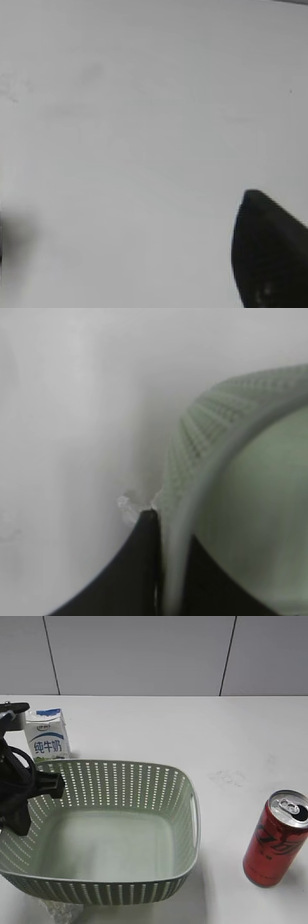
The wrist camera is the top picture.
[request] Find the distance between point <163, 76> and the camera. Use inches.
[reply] 21.0 inches
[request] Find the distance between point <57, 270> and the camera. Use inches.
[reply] 14.2 inches
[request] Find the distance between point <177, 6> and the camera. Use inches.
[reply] 25.0 inches
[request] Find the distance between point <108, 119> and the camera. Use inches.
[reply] 18.7 inches
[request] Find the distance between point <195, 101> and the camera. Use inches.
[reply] 20.2 inches
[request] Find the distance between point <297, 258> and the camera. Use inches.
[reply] 3.6 inches
